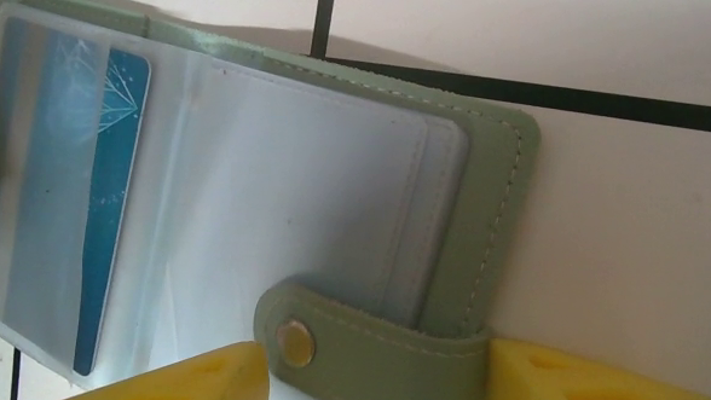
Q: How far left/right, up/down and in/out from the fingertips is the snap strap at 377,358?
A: right 0 mm, up 6 mm, back 4 mm
